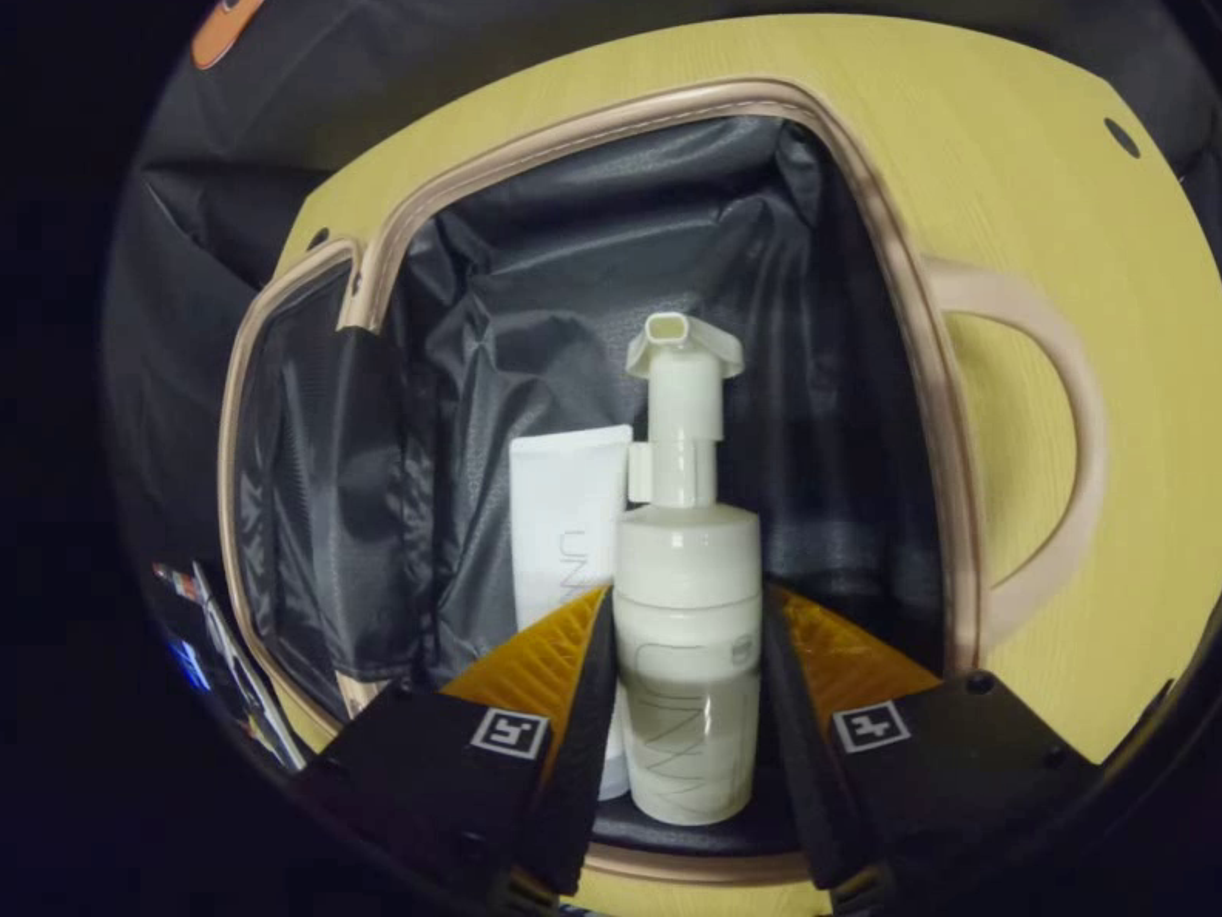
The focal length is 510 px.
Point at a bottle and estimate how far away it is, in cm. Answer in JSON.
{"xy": [687, 536], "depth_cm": 11.7}
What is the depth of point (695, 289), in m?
0.215
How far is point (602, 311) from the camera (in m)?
0.222
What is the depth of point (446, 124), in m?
0.326
